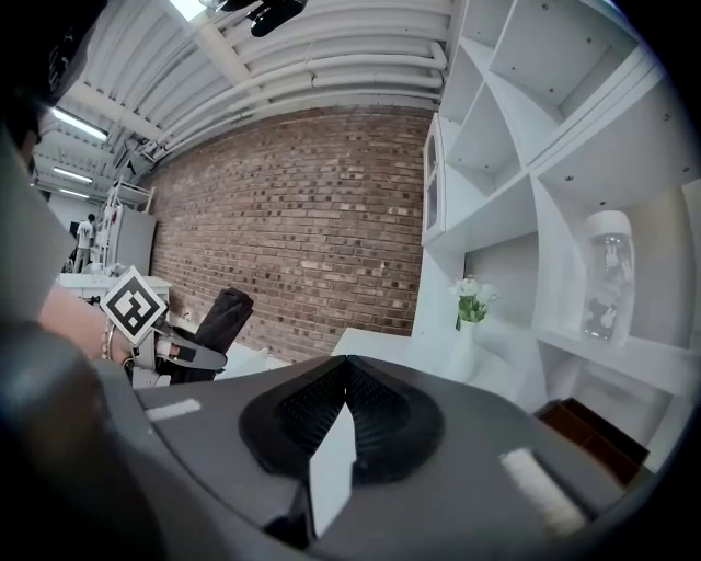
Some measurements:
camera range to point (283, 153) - 108.6 cm
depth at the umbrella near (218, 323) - 21.2 cm
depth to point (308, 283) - 103.9 cm
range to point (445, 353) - 61.9 cm
